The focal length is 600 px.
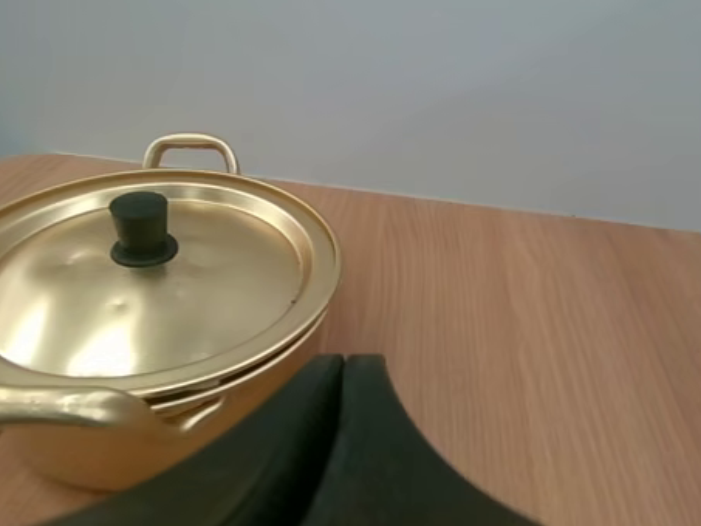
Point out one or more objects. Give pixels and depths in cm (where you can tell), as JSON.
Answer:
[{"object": "lid", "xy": [200, 283], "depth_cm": 25.1}, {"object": "golden pot", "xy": [109, 452]}]

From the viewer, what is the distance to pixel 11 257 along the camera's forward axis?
0.263m

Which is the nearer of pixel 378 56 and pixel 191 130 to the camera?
pixel 378 56

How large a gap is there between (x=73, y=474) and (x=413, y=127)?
1.081 ft

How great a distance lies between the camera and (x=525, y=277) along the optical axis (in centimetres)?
40.1

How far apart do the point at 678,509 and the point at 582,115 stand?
292 millimetres

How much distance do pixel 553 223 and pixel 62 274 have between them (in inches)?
13.83

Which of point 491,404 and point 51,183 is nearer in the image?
point 491,404

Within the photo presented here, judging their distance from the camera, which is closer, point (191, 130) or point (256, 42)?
point (256, 42)

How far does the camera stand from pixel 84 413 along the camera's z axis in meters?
0.181

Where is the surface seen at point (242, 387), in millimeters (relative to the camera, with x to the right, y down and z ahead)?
(-36, 42, 213)

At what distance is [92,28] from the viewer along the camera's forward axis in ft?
1.524

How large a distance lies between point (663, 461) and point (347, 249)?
9.14 inches

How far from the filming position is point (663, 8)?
389 mm

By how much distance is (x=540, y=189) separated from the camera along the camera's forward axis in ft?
1.579

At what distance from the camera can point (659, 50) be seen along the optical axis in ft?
1.329

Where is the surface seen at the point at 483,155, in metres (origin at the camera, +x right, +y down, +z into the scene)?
(0.107, -0.086, 0.472)

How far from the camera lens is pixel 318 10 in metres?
0.429
